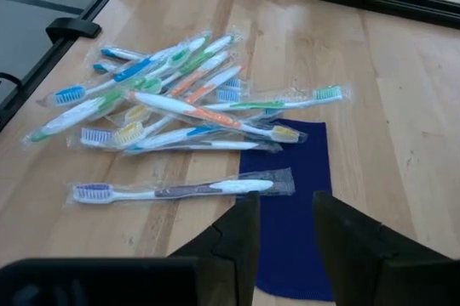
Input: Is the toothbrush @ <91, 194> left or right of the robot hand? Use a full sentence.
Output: To center on the toothbrush @ <91, 194>, the arm must translate left.
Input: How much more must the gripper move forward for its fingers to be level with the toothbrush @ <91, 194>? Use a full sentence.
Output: Along where the gripper points, the separation between its tips and the toothbrush @ <91, 194> is 10.9 cm.
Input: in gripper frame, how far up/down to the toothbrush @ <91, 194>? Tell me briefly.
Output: It's 5.7 cm down in the gripper's frame.
